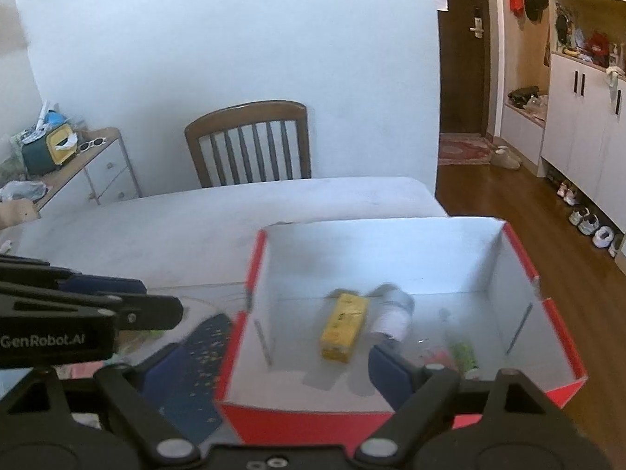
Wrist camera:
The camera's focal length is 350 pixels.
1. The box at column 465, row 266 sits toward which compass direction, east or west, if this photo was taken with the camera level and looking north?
east
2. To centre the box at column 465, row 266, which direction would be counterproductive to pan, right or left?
left
